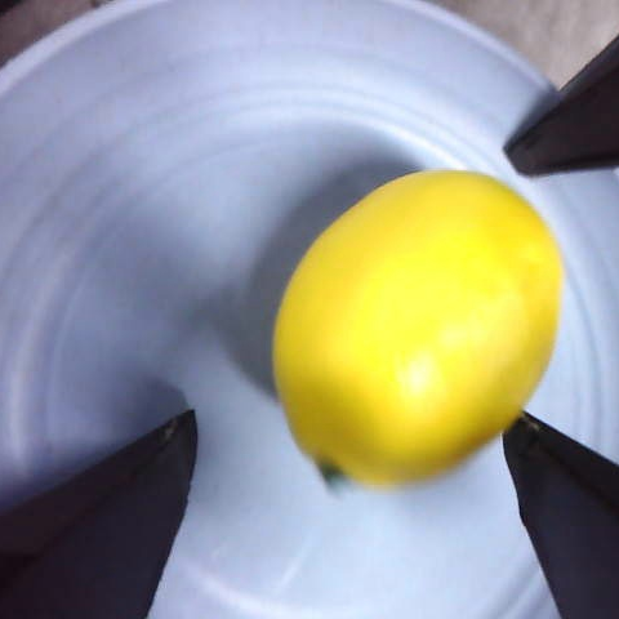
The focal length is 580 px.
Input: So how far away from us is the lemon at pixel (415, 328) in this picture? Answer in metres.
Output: The lemon at pixel (415, 328) appears at a camera distance of 0.099 metres.
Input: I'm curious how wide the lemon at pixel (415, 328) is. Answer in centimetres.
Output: The width across the lemon at pixel (415, 328) works out to 6.2 centimetres.
